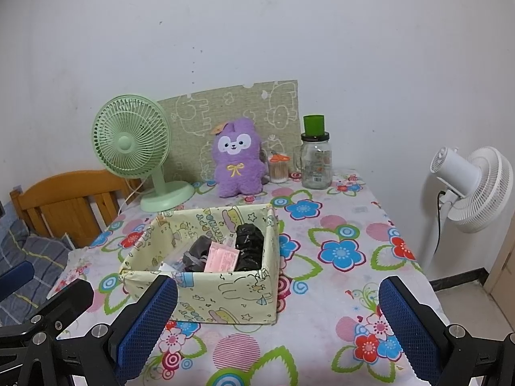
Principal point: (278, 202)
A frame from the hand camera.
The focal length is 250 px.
Express the location of the white floor fan relative to the camera as a 3D vector in mm, with the axes being x right, y down, z forward.
(572, -53, 577)
in camera coordinates (x right, y down, z forward), what is the position of the purple plush bunny? use mm.
(-102, -129, 627)
